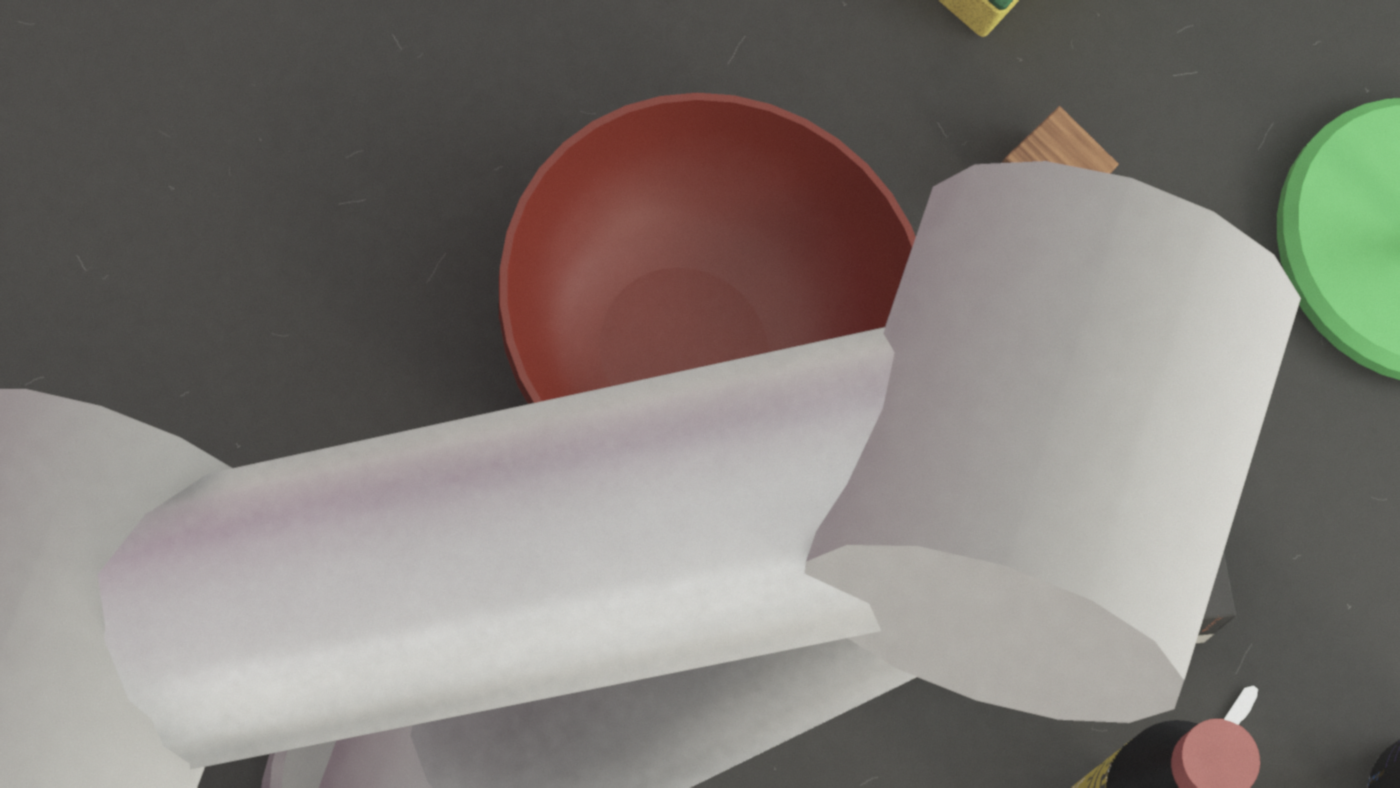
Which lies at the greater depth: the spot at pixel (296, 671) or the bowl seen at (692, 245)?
the bowl seen at (692, 245)
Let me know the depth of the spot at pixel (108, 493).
1.4 metres
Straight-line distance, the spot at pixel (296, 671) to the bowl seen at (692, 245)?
0.6 metres
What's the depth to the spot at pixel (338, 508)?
1.4 metres
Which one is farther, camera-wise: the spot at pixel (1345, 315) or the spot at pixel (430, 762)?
the spot at pixel (1345, 315)
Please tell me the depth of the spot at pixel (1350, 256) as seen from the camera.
2.0 metres
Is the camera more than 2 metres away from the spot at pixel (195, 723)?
no
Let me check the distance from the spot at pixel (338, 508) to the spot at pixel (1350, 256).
0.8 metres
